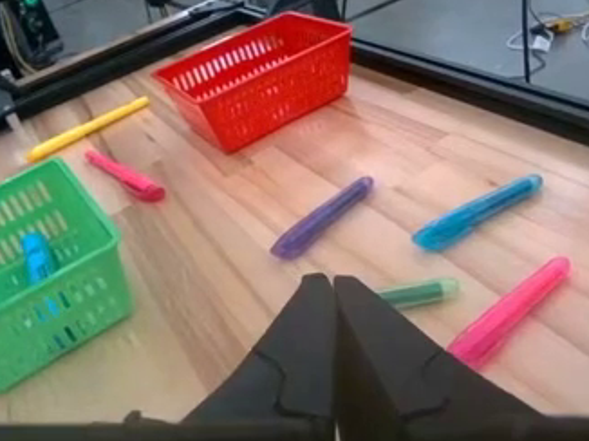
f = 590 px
1. Seen from my wrist camera, is the pink marker at (483,337) above or below my line, and how far?
A: 3.6 inches down
B: 3.6 inches up
A: 3.6 inches down
2. What is the Euclidean distance from the gripper fingertips to the purple marker at (293,243)?
A: 6.2 inches
B: 9.7 inches
C: 15.3 inches
B: 9.7 inches
3. How far forward, along the gripper's axis, is the pink marker at (483,337) from the tips of the jaws?
A: 9.8 inches
B: 5.1 inches
B: 5.1 inches
4. quick check: the pink marker at (483,337) left or right of the tool tip
A: left
B: right
B: right
